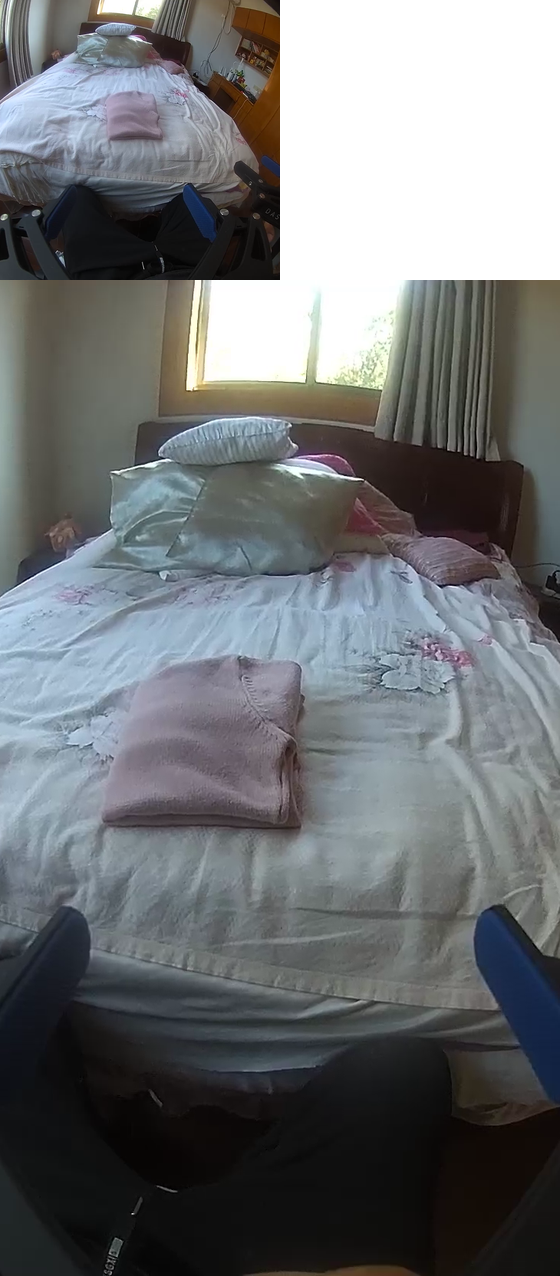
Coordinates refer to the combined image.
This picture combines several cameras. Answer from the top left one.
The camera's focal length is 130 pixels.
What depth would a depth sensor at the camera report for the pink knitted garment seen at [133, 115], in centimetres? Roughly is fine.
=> 54 cm
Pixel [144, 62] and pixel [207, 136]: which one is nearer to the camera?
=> pixel [207, 136]
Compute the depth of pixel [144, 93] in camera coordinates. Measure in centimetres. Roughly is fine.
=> 65 cm
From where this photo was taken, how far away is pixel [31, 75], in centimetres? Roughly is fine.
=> 103 cm
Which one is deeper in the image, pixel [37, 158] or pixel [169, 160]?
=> pixel [169, 160]
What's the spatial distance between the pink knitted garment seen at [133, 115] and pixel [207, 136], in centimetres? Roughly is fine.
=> 41 cm
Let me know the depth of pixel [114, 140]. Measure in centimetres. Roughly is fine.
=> 49 cm
